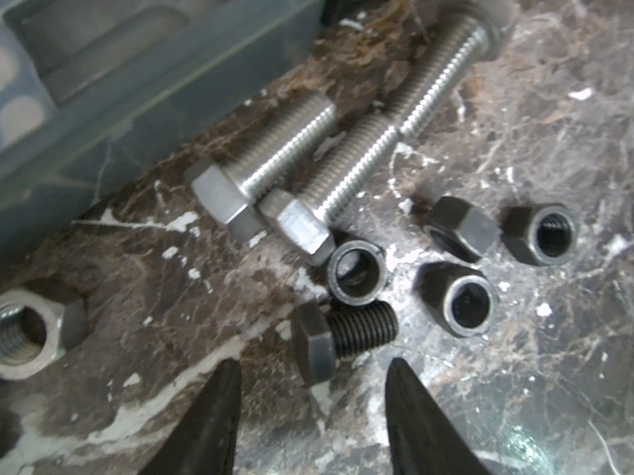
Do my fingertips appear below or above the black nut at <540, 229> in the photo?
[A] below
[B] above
A
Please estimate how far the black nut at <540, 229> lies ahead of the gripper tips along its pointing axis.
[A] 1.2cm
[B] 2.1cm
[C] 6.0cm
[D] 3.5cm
D
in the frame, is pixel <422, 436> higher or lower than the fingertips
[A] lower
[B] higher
A
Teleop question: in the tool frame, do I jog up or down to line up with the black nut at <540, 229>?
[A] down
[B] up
B
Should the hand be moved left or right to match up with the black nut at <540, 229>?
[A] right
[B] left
A
